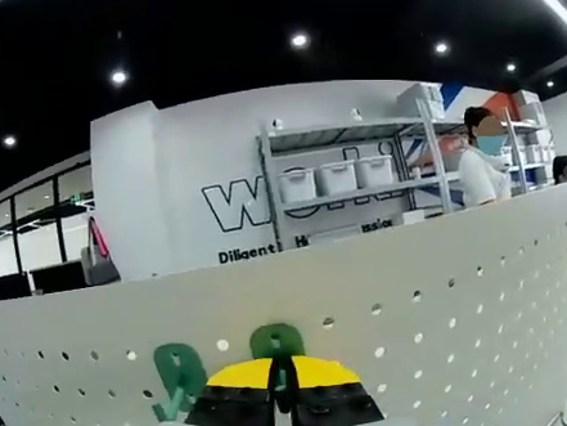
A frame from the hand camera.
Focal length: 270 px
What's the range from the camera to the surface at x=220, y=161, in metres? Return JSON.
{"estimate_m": 2.53}
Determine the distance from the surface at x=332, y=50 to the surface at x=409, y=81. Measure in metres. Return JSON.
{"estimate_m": 1.19}
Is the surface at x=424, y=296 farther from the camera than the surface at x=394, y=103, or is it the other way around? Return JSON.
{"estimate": "surface at x=394, y=103"}
